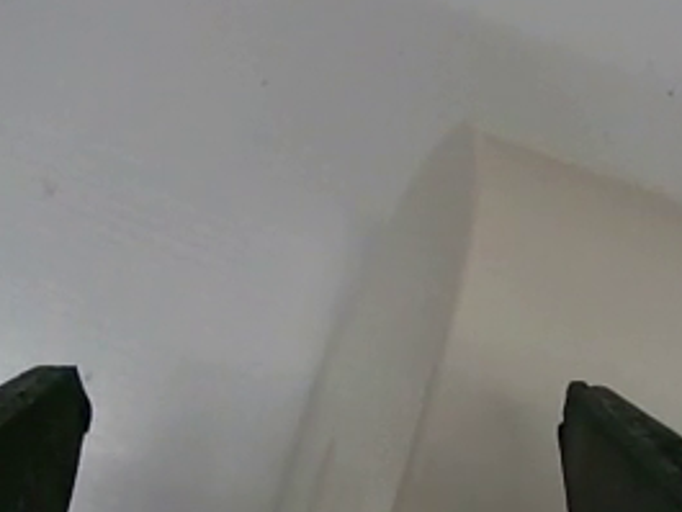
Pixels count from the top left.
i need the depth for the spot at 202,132 about 44.8 centimeters
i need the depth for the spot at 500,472 about 18.8 centimeters
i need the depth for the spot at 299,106 about 45.8 centimeters
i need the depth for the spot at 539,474 about 18.8 centimeters
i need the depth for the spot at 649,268 about 21.4 centimeters
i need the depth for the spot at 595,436 about 13.1 centimeters
